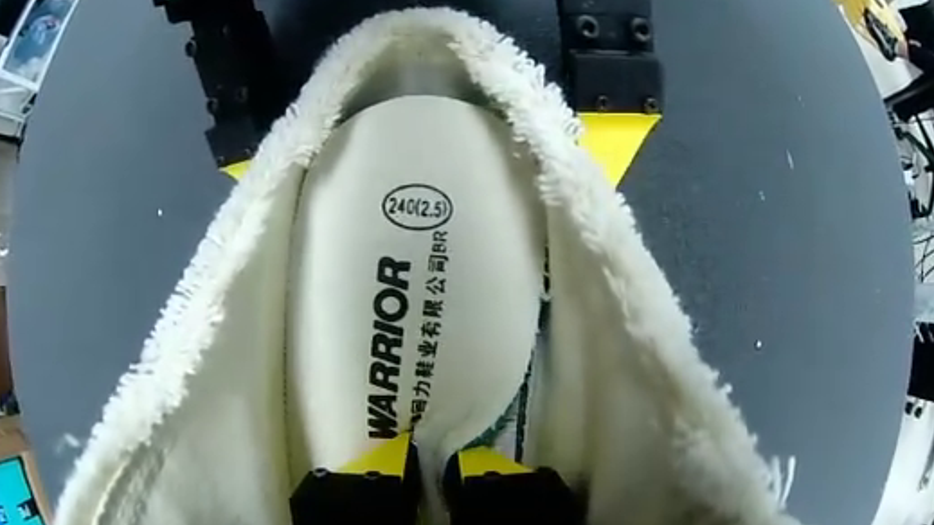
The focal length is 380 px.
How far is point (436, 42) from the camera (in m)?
0.075
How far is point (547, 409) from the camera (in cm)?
9.1
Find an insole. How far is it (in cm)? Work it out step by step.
Position in the image: (420, 234)
Edges: (290, 285), (540, 295)
Span in pixels = sqrt((540 - 290)**2 + (295 - 285)**2) = 250 px
Real span ~ 6.6 cm
Depth = focal length * real span / span in pixels = 380 * 6.6 / 250 = 10.0 cm
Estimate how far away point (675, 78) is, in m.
0.101
